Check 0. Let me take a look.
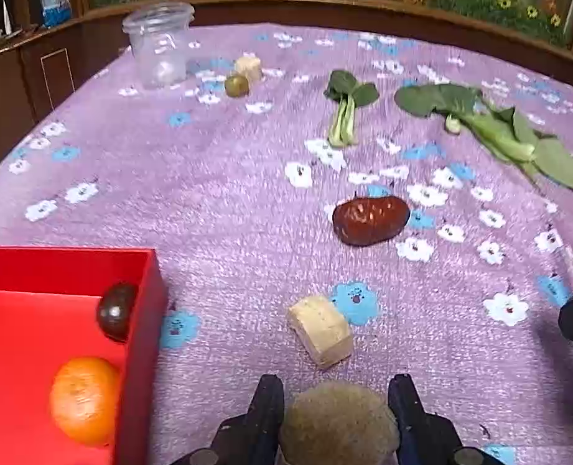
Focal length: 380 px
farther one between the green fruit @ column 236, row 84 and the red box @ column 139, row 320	the green fruit
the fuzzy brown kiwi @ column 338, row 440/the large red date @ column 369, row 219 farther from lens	the large red date
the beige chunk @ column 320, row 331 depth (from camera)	14.2 cm
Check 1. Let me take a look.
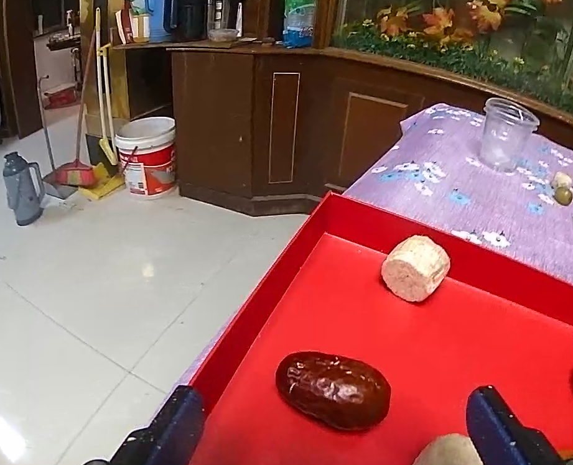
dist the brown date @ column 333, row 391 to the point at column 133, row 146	173.9 cm
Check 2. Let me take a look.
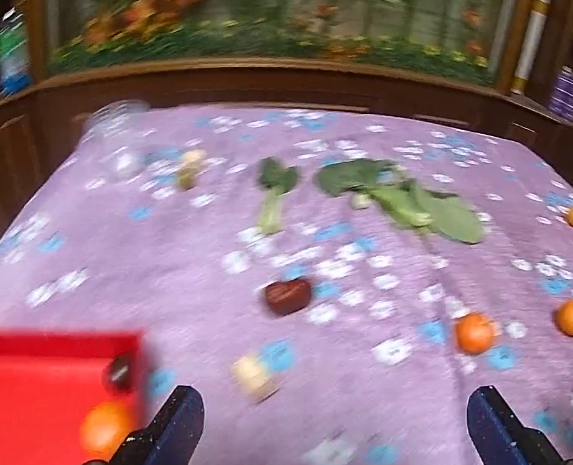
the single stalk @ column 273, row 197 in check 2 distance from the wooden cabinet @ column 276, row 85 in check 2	94.8 cm
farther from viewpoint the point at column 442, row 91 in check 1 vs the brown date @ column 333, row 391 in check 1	the point at column 442, row 91 in check 1
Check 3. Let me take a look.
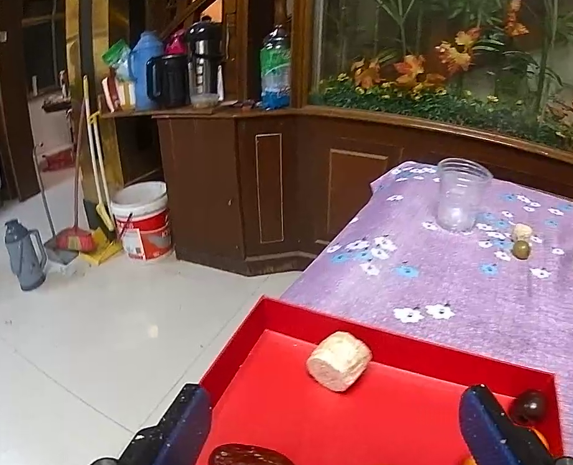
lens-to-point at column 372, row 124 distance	133.4 cm
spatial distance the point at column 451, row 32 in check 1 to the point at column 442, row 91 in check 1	23.2 cm
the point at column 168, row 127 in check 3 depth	153.8 cm
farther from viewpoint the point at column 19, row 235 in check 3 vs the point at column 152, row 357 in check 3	the point at column 19, row 235 in check 3
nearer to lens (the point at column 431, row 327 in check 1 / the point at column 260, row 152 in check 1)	the point at column 431, row 327 in check 1
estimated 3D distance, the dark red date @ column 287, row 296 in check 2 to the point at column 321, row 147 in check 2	33.3 cm
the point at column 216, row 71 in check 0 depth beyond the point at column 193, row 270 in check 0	22.0 cm
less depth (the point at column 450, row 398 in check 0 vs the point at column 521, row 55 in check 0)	the point at column 450, row 398 in check 0
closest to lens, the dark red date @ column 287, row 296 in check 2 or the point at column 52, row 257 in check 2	the dark red date @ column 287, row 296 in check 2
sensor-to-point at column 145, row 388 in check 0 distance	13.7 cm
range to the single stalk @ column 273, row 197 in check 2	42.6 cm
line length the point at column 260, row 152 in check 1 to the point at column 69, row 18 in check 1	388.7 cm
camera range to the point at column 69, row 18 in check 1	346.4 cm
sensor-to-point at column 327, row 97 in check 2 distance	129.2 cm
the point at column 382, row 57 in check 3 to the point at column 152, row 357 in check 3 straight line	138.0 cm
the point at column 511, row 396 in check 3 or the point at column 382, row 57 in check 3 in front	the point at column 511, row 396 in check 3
